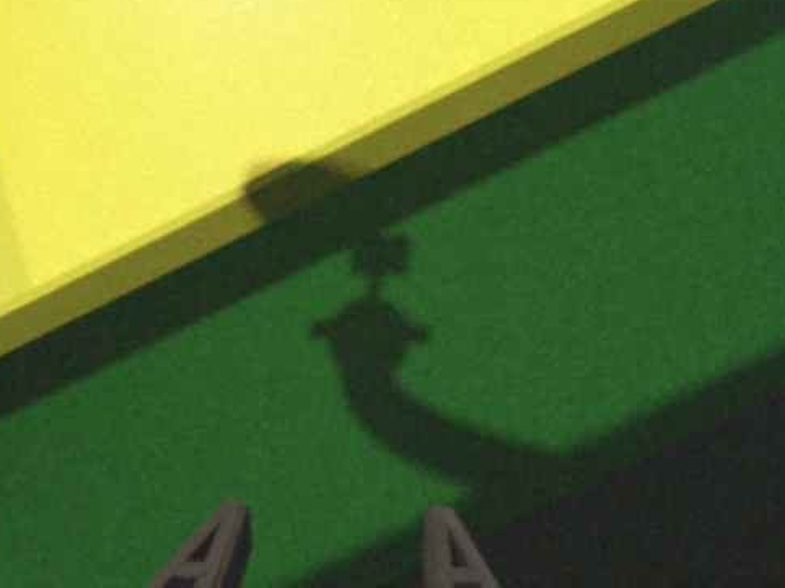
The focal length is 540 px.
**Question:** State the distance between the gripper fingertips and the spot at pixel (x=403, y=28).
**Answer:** 11.5 cm

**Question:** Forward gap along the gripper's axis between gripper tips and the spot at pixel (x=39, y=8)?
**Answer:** 7.1 cm

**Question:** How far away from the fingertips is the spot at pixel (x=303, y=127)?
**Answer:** 9.0 cm

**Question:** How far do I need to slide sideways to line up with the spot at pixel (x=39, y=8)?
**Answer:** left by 8.0 cm

